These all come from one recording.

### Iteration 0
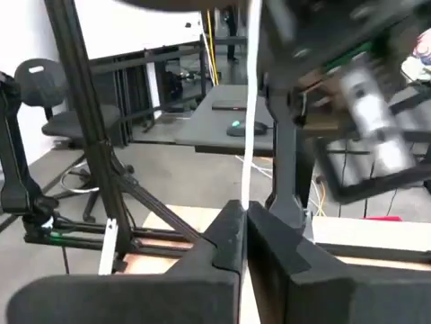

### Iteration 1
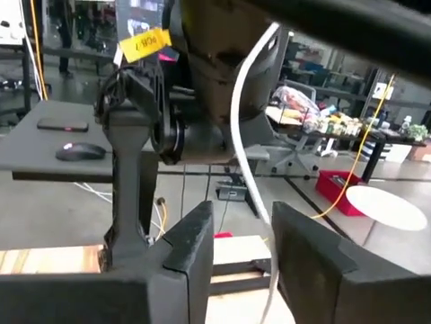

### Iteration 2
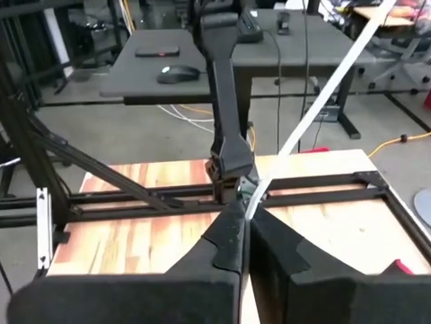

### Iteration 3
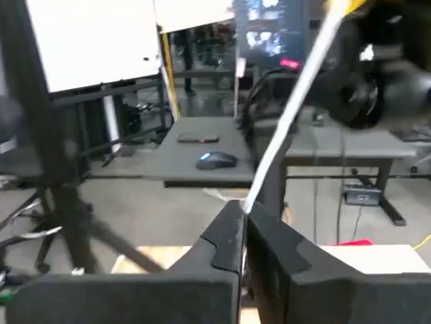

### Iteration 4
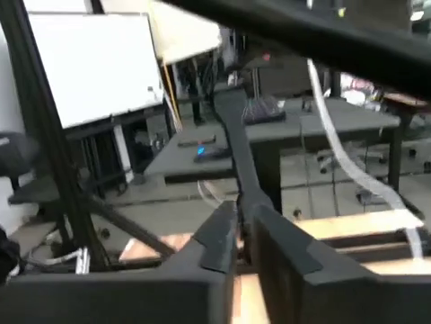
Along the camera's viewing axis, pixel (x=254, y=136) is 0.89 m out.
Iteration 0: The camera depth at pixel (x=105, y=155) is 0.57 m.
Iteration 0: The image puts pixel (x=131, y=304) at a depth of 0.04 m.
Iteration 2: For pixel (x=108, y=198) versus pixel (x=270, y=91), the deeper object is pixel (x=270, y=91).
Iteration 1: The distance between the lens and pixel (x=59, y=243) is 1.72 m.
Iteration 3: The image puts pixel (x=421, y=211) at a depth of 2.27 m.
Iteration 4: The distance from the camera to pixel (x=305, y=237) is 0.07 m.
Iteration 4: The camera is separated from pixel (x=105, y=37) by 2.69 m.
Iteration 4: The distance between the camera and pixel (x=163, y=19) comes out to 3.12 m.
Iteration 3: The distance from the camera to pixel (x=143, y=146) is 3.50 m.
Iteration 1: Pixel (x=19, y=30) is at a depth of 2.49 m.
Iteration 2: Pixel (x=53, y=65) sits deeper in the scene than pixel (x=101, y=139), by 0.47 m.
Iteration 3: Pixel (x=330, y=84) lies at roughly 0.24 m from the camera.
